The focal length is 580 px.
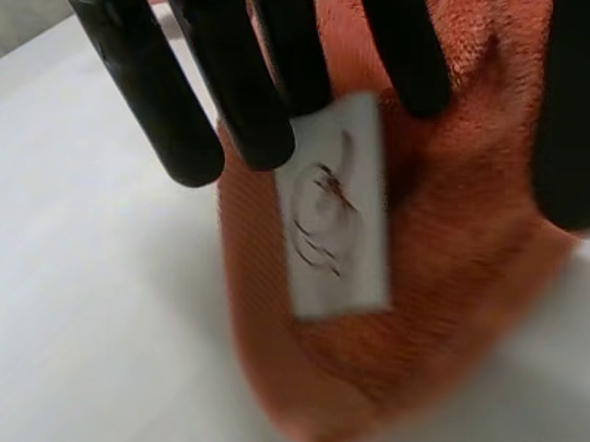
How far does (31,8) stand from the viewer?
594 mm

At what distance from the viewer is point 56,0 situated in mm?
603

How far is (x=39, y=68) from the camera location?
0.520m

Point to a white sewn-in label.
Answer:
(336, 203)

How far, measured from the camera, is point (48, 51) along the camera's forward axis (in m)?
0.550
